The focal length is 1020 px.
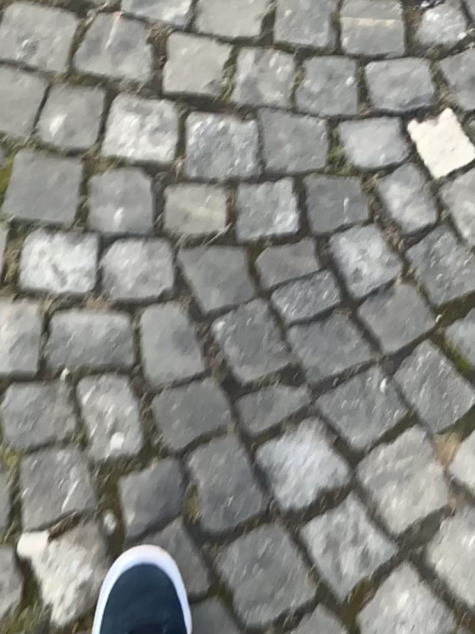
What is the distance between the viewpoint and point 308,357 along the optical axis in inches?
49.6

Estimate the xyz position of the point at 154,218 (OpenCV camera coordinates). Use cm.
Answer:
(-10, -12, 128)

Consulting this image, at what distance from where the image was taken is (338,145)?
1.32m

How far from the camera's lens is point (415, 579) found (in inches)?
47.6

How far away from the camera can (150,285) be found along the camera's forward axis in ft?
4.14

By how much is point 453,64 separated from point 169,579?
76cm

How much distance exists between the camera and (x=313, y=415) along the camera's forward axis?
1.24 m

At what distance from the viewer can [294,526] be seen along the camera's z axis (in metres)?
1.21

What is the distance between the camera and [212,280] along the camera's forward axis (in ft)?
4.17

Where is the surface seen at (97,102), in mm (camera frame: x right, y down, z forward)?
(-180, -275, 1308)

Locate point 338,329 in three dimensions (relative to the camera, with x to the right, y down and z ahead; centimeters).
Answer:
(12, 1, 127)

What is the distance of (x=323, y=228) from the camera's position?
130 centimetres

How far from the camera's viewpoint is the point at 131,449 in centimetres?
123

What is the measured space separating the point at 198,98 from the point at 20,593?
0.63 m
